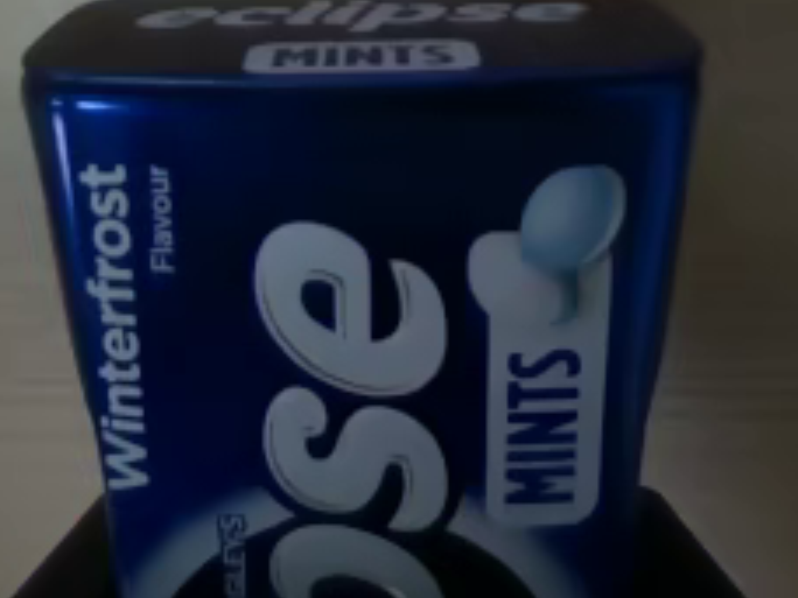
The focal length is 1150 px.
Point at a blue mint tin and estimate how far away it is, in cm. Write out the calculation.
Pixel: (365, 379)
Opposite edges: (82, 379), (652, 379)
Span in the image = 652 - 82 = 570 px
Actual span ~ 3.3 cm
Depth = focal length * actual span / span in the image = 1150 * 3.3 / 570 = 6.7 cm
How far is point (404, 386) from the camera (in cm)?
6.6
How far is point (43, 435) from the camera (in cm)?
20.2
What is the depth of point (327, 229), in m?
0.063
